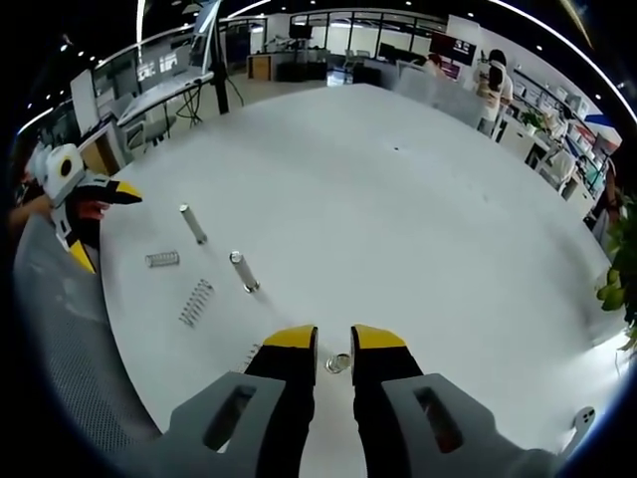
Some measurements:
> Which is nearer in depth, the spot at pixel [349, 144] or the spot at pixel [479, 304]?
the spot at pixel [479, 304]
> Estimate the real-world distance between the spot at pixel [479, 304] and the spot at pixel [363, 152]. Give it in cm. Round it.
33cm
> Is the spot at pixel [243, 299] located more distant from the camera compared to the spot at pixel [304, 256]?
no
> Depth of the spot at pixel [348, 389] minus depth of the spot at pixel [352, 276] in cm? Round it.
-7cm
